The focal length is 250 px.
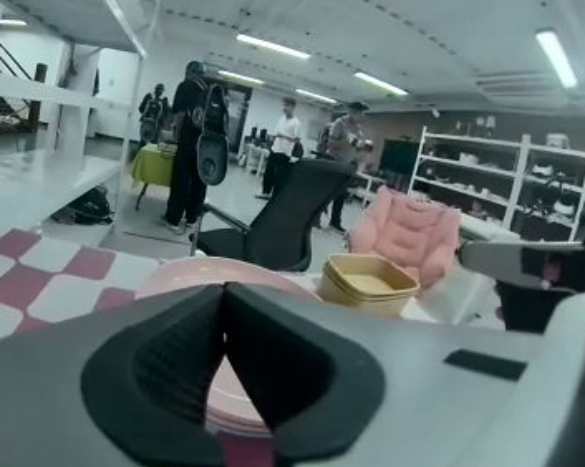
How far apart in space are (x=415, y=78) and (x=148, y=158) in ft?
16.437

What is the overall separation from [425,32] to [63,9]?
12.851 feet

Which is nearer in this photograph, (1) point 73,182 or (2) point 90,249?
(2) point 90,249

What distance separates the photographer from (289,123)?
142.74 inches

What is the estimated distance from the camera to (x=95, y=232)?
4.154ft

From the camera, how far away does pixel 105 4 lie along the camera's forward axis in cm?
48.2

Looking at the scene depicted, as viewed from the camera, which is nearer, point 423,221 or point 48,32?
point 48,32

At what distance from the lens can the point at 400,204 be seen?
1.920 m

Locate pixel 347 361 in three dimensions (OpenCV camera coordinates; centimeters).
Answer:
(1.6, 3.6, 7.2)

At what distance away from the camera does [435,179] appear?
15.276 ft

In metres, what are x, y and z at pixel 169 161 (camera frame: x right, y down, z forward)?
(-1.139, -0.650, 2.075)

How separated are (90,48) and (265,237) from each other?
5.874ft

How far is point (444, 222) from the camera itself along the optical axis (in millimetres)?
1719

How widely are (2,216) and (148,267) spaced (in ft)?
1.846

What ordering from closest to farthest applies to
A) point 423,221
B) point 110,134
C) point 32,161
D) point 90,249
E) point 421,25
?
point 90,249 < point 32,161 < point 423,221 < point 421,25 < point 110,134

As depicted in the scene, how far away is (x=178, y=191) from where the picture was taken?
201.0 cm

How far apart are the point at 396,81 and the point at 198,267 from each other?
19.032ft

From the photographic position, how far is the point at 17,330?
0.160m

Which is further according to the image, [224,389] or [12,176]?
[12,176]

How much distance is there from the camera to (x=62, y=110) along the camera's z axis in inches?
44.46

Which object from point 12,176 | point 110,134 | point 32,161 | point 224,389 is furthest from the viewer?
point 110,134

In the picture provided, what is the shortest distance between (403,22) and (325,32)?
4.036 ft

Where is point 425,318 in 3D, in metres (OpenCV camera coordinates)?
(0.252, 0.167, 0.482)
